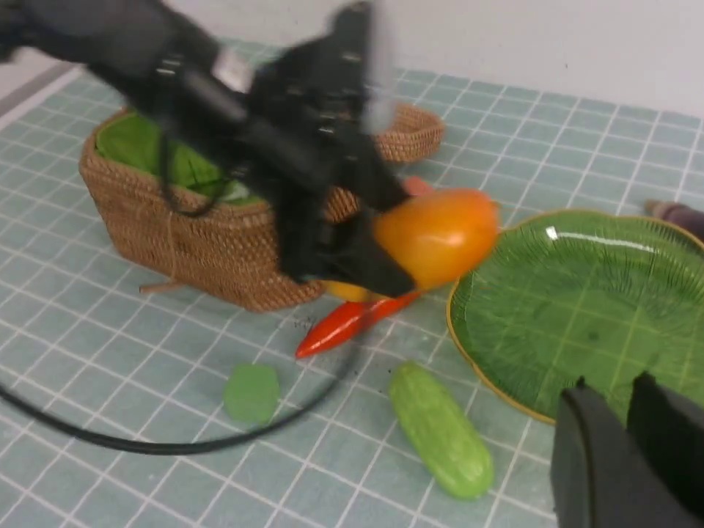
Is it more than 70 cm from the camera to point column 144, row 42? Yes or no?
no
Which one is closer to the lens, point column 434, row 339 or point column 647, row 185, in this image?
point column 434, row 339
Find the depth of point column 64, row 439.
about 57.2 cm
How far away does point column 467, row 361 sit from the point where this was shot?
about 56.0 cm
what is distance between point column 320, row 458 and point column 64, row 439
about 22.5 cm
